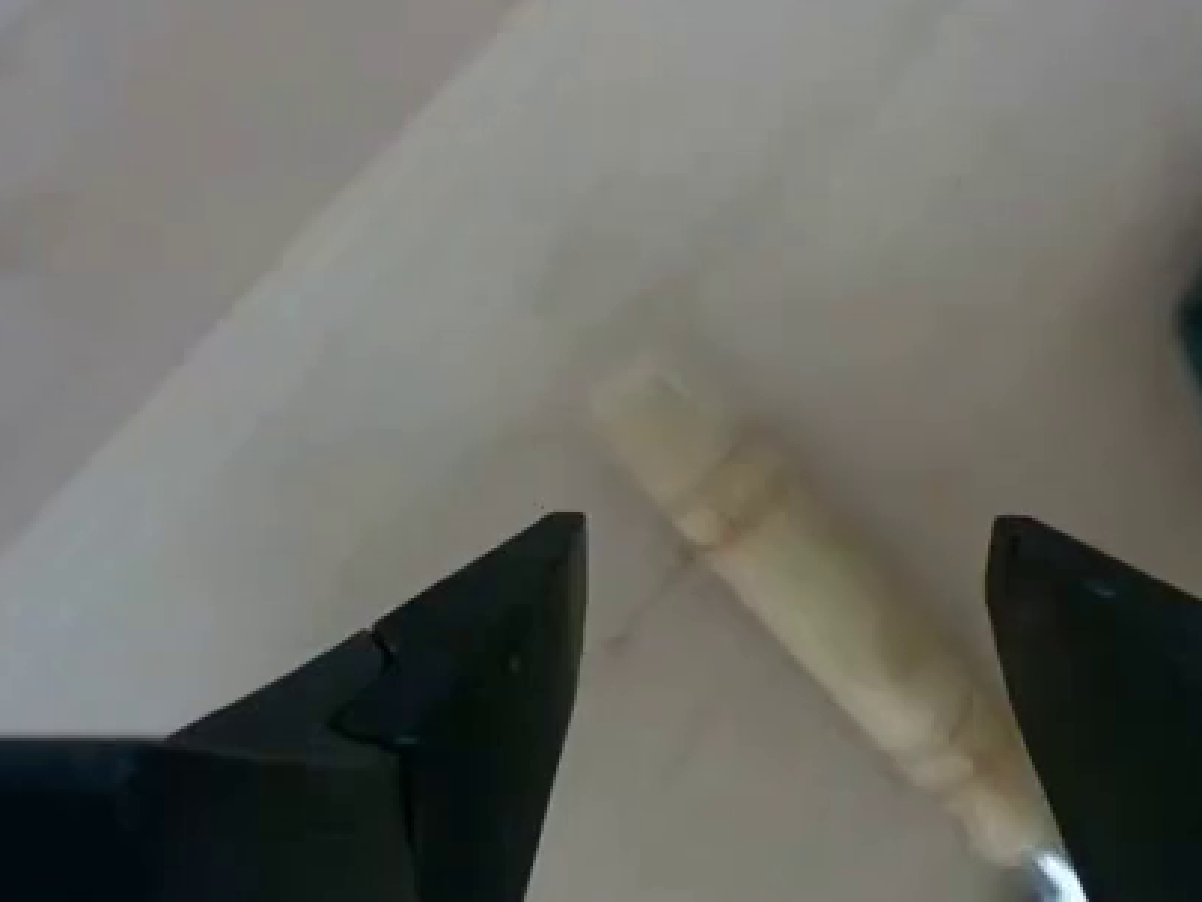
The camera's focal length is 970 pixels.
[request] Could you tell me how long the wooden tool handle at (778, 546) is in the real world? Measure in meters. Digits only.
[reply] 0.095
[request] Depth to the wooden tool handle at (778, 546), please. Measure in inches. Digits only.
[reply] 5.5
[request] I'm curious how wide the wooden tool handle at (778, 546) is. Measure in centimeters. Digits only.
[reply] 1.7
